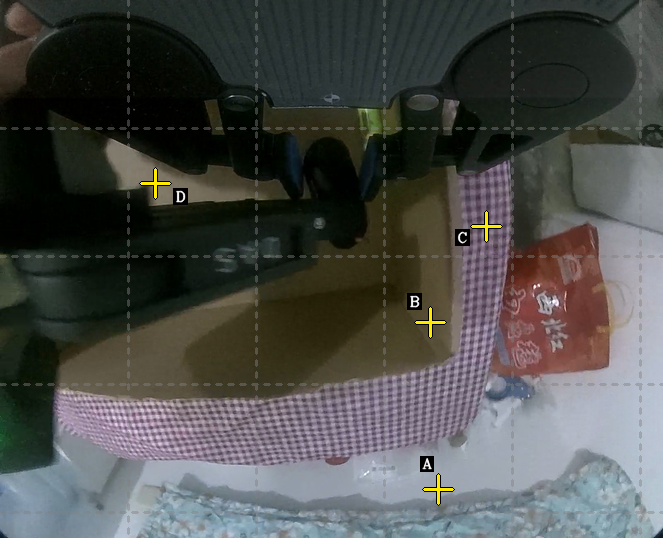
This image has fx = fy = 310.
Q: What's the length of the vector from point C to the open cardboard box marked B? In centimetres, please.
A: 12.3 centimeters
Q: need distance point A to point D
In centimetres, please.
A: 83.1 centimeters
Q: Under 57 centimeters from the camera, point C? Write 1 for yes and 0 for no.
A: 1
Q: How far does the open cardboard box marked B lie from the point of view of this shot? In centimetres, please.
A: 15.6 centimeters
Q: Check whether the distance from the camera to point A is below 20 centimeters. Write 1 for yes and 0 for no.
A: 0
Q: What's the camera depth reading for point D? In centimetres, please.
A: 20.7 centimeters
